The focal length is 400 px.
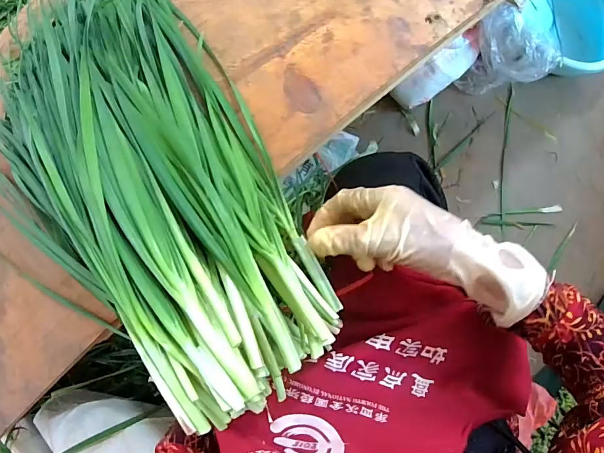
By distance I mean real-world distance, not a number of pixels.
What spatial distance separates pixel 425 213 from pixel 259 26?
225 mm

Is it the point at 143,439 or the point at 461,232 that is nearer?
the point at 461,232

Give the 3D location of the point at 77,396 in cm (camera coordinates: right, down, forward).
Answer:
(-29.0, 22.0, 43.0)

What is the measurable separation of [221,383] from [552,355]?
0.26 meters

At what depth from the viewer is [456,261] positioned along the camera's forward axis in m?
0.26

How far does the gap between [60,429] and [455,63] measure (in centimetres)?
88.2

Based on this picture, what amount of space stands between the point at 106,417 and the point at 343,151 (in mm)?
583

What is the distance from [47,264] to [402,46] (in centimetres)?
39.9

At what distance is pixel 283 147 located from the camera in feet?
1.06

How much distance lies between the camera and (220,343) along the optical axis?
0.662 ft

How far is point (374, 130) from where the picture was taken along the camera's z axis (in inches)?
31.88

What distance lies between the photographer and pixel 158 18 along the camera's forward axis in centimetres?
33.8

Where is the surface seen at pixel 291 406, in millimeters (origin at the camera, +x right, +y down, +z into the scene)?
(-8, 153, 320)

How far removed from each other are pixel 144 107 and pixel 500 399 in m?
0.42

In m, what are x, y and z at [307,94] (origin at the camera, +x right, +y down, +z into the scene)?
(0.005, -0.110, 0.323)

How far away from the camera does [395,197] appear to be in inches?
11.07

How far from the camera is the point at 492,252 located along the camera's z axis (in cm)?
25.6

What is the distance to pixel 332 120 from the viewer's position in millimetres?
319

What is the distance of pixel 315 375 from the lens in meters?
0.34
